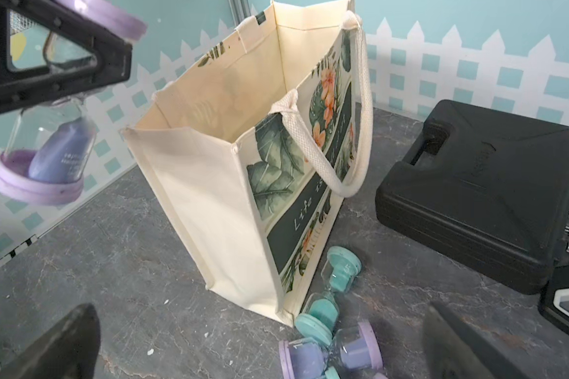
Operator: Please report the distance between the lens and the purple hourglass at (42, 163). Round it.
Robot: roughly 0.16 meters
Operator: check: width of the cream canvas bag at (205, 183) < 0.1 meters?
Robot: no
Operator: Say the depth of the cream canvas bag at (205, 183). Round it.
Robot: roughly 0.31 meters
